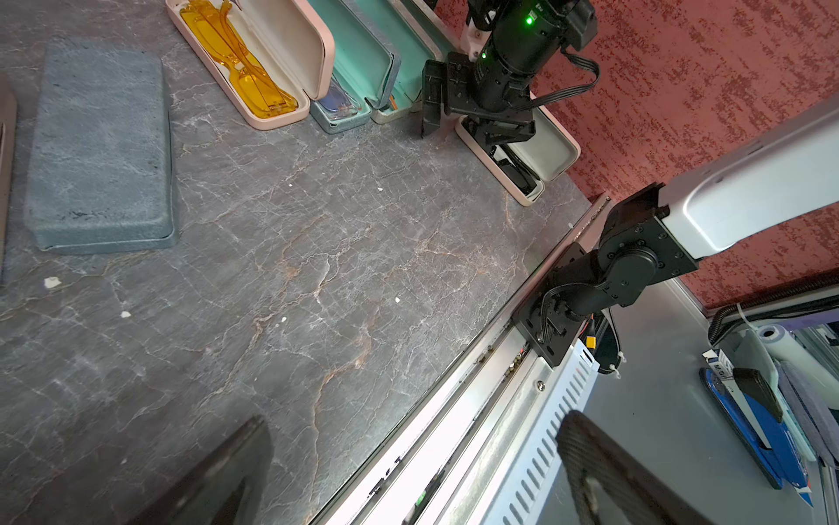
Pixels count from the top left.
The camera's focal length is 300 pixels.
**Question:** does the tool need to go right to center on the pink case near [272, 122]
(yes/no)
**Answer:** no

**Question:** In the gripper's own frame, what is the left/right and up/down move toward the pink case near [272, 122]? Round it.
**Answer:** 15 centimeters left, 7 centimeters up

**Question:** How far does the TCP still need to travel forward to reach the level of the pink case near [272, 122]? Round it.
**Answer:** 27 centimeters

